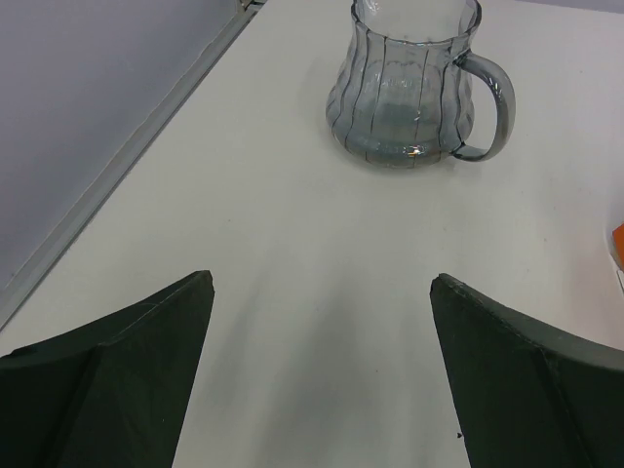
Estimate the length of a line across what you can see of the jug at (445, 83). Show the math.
Real size ≈ 11.4 cm
Edges: (334, 83), (511, 83)
Size in the image = 511 - 334 = 177 px
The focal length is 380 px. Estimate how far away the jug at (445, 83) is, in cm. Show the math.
Distance from the camera = focal length * real size / size in the image = 380 * 11.4 / 177 = 24.5 cm
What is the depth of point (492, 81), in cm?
21.2
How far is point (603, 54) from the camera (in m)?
0.345
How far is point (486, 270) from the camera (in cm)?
23.4
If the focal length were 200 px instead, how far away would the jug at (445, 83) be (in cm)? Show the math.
Distance from the camera = focal length * real size / size in the image = 200 * 11.4 / 177 = 12.9 cm
